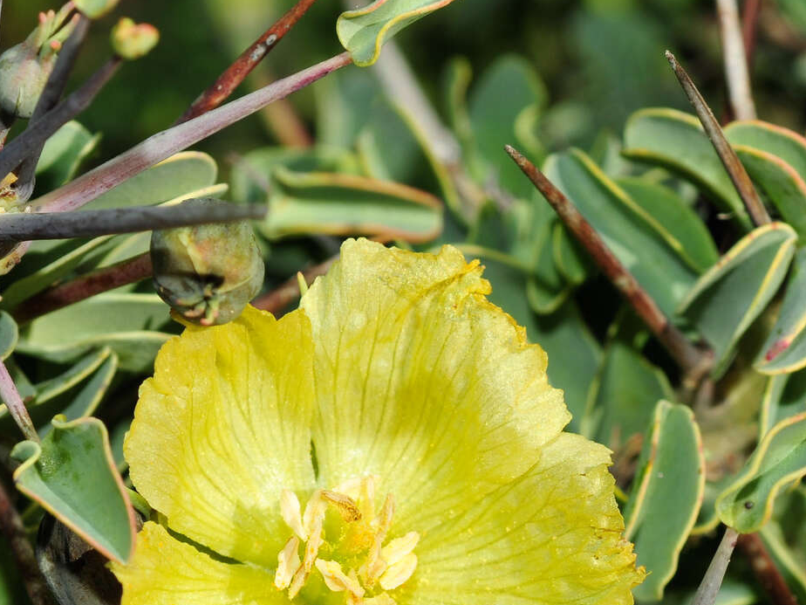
3D dist the yellow petal near (425,380) to the yellow flower near (369,498): 0.5 inches.
the yellow petal near (425,380) depth value: 6.7 inches.
direct distance the point at (593,264)–the point at (533,293): 0.2 inches.
